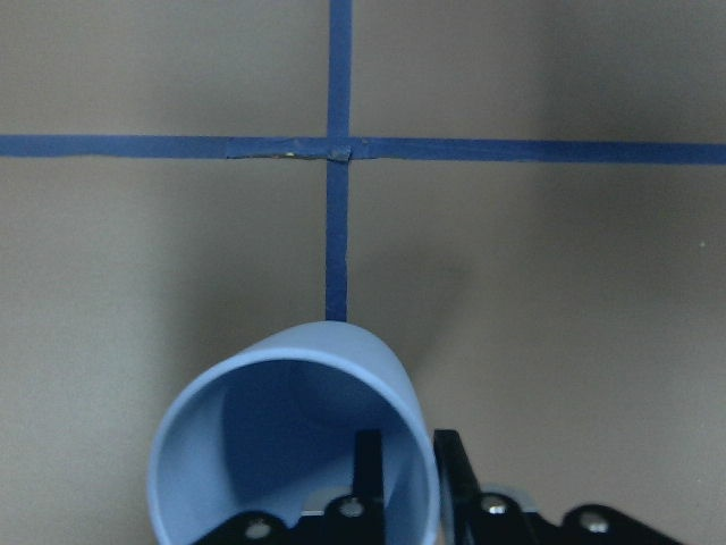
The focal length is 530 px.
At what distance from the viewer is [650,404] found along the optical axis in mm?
253

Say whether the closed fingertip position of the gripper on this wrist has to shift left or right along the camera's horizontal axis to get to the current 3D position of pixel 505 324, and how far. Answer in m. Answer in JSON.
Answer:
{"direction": "right", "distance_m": 0.053}

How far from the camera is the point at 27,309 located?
231 mm

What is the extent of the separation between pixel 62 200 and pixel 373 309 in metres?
0.144

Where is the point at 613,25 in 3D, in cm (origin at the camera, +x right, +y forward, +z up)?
(11.3, 24.0, 11.4)

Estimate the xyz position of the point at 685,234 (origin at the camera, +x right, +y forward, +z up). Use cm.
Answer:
(15.2, 24.9, 1.9)

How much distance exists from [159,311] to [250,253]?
0.157 ft

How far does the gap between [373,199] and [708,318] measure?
0.171 m

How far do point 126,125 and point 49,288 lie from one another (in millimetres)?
79

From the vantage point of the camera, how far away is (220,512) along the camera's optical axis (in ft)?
0.589

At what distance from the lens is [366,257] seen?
239mm

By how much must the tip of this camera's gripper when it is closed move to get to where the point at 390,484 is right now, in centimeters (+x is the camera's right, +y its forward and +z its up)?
(-0.3, 3.5, -2.0)

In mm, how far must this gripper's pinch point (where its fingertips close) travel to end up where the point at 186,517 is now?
71

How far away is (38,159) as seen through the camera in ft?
0.744

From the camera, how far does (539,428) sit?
250mm

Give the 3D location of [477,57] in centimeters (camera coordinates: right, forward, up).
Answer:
(5.0, 23.7, 9.8)

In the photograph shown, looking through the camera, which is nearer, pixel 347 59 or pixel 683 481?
pixel 347 59

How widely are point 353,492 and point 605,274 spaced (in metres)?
0.179

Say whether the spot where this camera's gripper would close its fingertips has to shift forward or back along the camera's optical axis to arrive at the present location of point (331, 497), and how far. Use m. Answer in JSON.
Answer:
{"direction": "back", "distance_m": 0.023}

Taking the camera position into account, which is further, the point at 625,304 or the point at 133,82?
the point at 625,304

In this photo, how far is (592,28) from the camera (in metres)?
0.240

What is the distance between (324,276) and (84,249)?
106 millimetres

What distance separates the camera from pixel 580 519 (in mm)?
106

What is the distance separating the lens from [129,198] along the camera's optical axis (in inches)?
9.07
